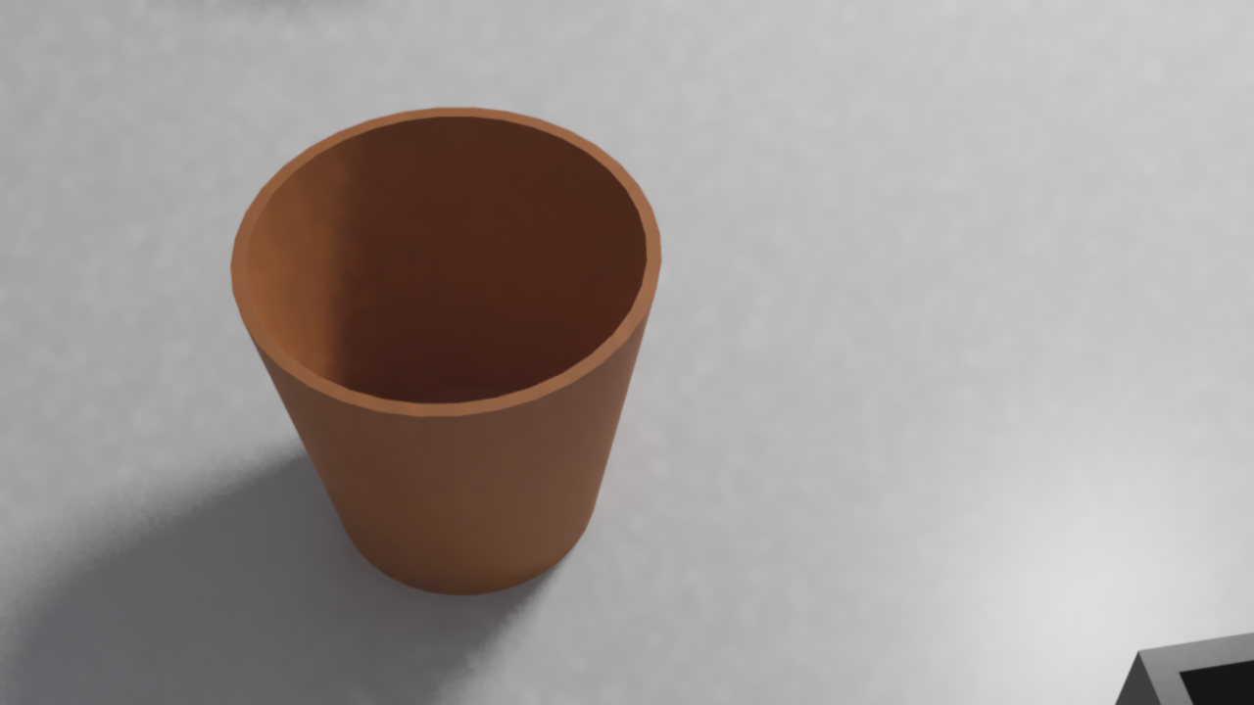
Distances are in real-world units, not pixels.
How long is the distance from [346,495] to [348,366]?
0.144 feet

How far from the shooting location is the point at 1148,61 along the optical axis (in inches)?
20.81

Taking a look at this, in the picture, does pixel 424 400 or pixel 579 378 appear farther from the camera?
pixel 424 400

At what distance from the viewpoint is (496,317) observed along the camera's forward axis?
424mm

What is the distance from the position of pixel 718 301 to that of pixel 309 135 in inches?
5.02

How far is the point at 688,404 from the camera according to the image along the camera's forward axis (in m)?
0.441

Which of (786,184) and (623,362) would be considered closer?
(623,362)

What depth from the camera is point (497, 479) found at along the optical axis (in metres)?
0.360

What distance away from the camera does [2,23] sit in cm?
53.2

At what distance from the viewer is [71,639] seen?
0.395 metres

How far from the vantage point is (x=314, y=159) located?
1.250 feet

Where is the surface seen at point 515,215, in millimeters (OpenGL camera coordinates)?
(-25, 31, -404)

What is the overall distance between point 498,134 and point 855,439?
0.116m

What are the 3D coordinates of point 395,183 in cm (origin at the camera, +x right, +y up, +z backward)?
(-5.1, 3.7, -39.7)

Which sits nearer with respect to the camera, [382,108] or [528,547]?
[528,547]

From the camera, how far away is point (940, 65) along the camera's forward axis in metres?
0.526

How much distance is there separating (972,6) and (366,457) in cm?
27.5
